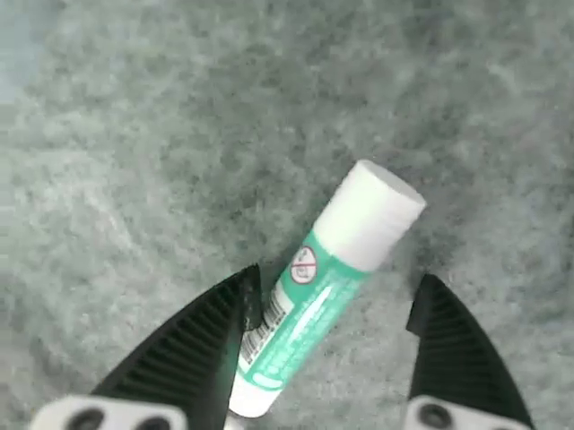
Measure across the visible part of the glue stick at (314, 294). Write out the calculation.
Physical span: about 2.0 cm
Opposite edges: (284, 271), (340, 313)
Apparent span = sqrt((340 - 284)^2 + (313 - 271)^2) = 70 px
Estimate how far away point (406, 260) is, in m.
0.119
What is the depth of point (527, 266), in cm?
11.7
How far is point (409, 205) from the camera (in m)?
0.102
